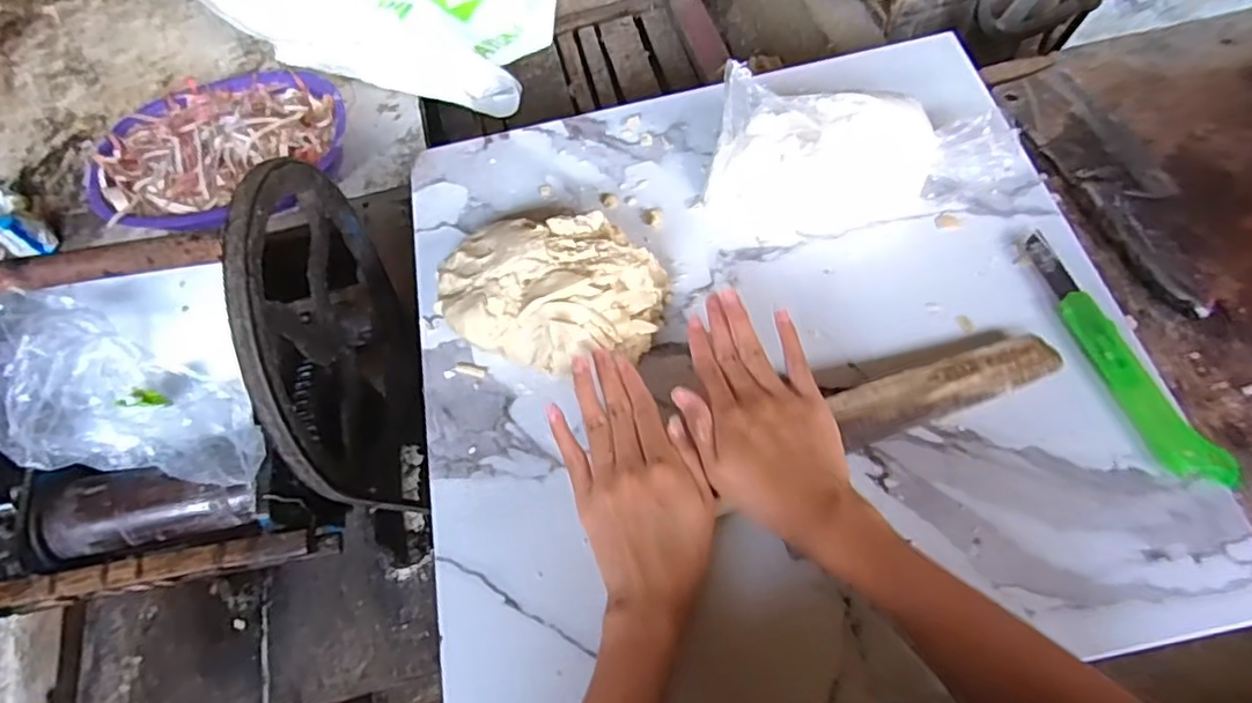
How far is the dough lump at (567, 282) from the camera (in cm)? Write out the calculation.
Edge pixels: (436, 292), (669, 292)
True size ≈ 16.9 cm
Size in pixels = 669 − 436 = 233 px
Focal length ≈ 680 px
Depth = focal length × true size / size in pixels = 680 × 16.9 / 233 = 49.3 cm
